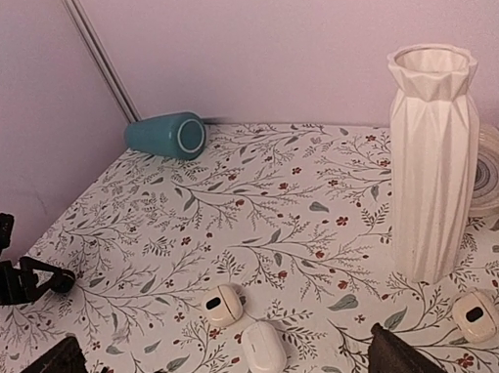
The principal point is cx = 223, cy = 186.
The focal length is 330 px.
1. How far is the white vase from the fingertips along the camera's axes (x right, y up, z forward)? Express x, y, z in cm as the signed offset from the fingertips to it.
(14.8, 9.7, 10.5)
